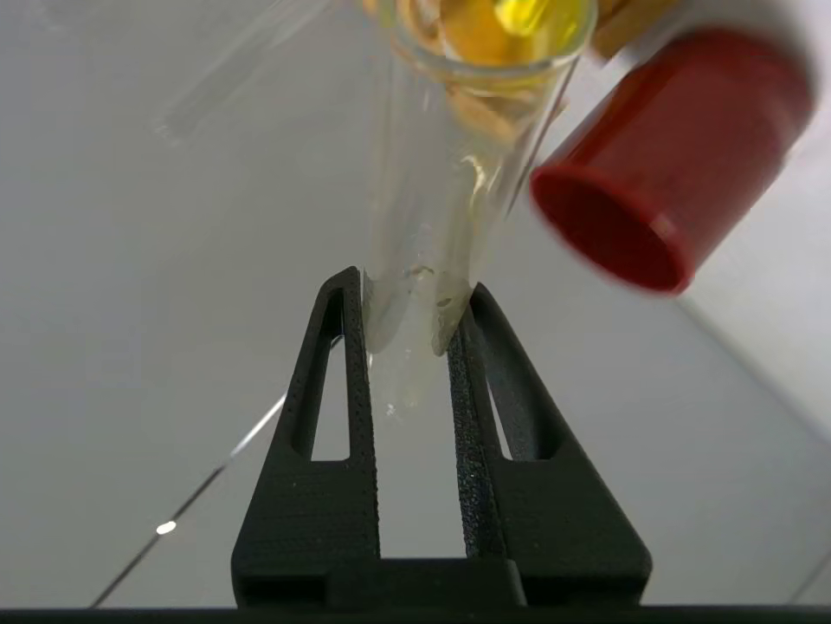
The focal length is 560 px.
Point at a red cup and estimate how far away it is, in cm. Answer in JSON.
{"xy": [649, 185], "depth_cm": 20.8}
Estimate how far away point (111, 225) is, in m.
0.431
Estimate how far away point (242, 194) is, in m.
0.436
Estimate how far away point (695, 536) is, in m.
0.452
